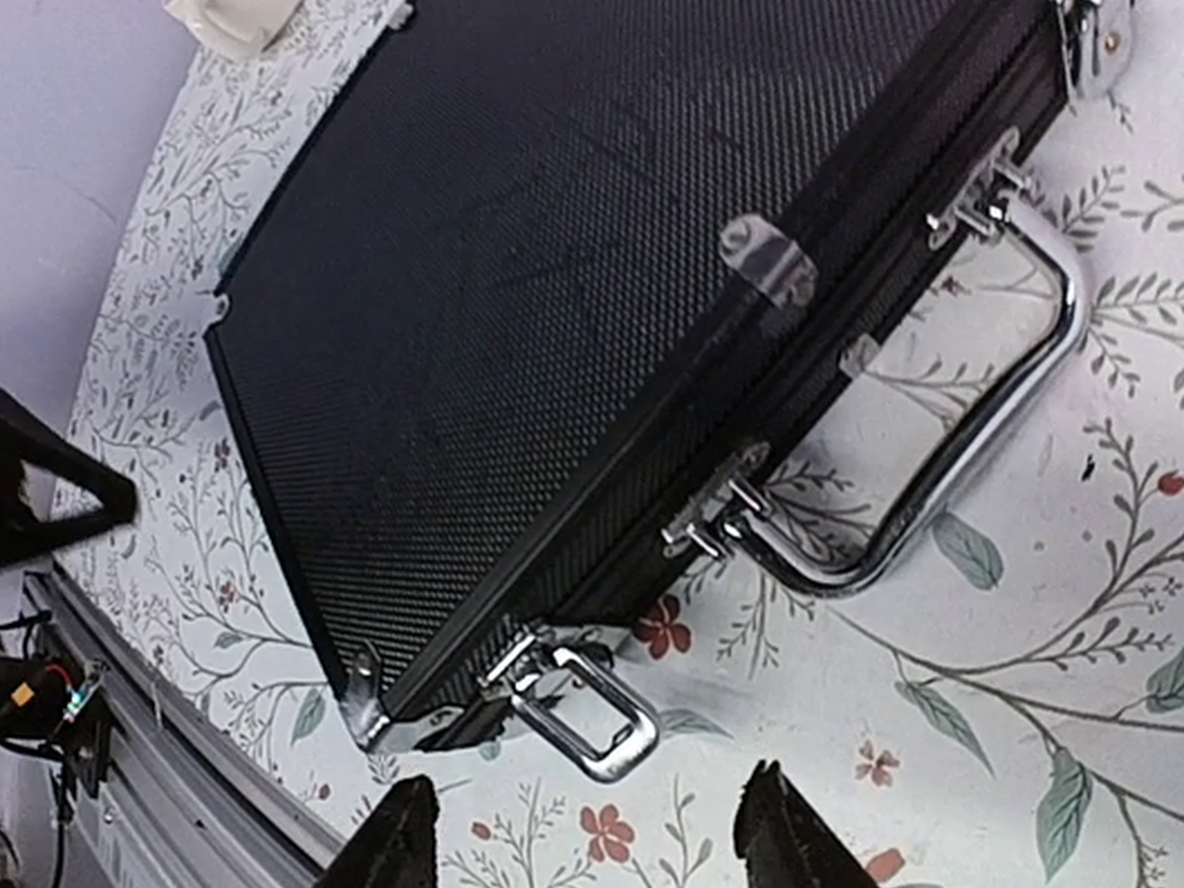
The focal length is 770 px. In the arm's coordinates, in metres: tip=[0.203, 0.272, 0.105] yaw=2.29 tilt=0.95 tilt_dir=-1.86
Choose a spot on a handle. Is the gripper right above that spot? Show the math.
Handle: at (745, 525)
Where the gripper would land: (830, 732)
Gap right in the picture ≈ -0.009 m
Gap up in the picture ≈ 0.050 m
Picture right, in the arm's axes = (cos(yaw), sin(yaw)) = (cos(2.29), sin(2.29)) = (-0.659, 0.752)
Picture up, in the arm's axes = (-sin(yaw), cos(yaw)) = (-0.752, -0.659)
Move = gap right × picture right + gap up × picture up = -0.009 × (-0.659, 0.752) + 0.050 × (-0.752, -0.659) = (-0.032, -0.040) m
New position = tip + move = (0.203, 0.272) + (-0.032, -0.040) = (0.171, 0.232) m
Length of the move = √((-0.032)² + (-0.040)²) = 0.051 m
Lined up (within 0.02 m)? 0.051 ≥ 0.02, so no
